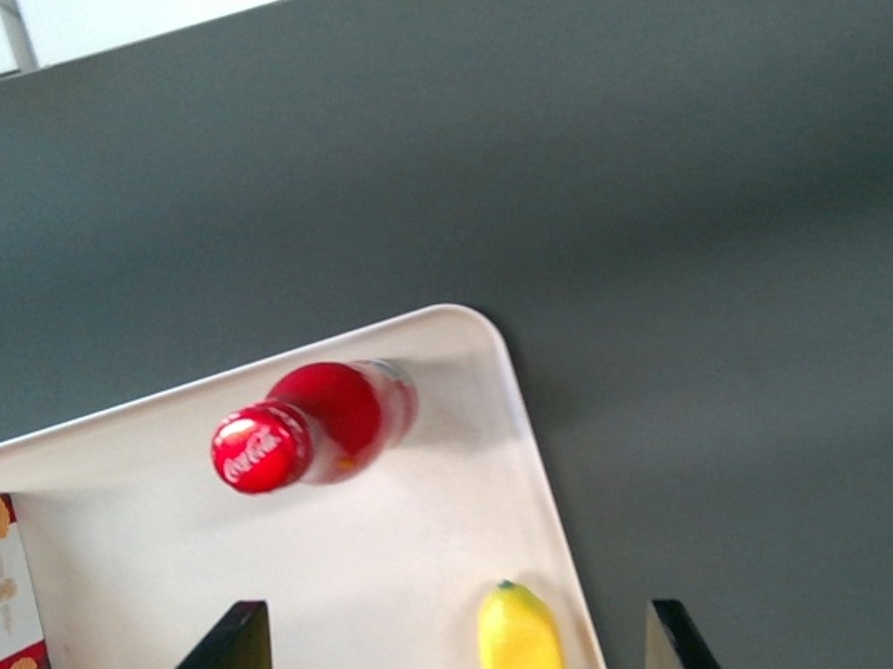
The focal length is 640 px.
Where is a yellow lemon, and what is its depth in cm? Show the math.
Pixel: (523, 666)
Edges: (483, 664), (562, 653)
Span in the image = sqrt((562 - 483)^2 + (664 - 653)^2) = 80 px
Physical span: about 4.2 cm
Distance = focal length * physical span / span in the image = 640 * 4.2 / 80 = 33.6 cm
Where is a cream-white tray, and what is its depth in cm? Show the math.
Pixel: (375, 566)
Edges: (54, 664), (553, 506)
Span in the image = sqrt((553 - 54)^2 + (664 - 506)^2) = 523 px
Physical span: about 31.1 cm
Distance = focal length * physical span / span in the image = 640 * 31.1 / 523 = 38.1 cm
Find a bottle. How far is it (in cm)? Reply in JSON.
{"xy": [330, 416], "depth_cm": 23.9}
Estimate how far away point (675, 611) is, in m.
0.127
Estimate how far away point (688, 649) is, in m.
0.112
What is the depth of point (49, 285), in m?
0.366
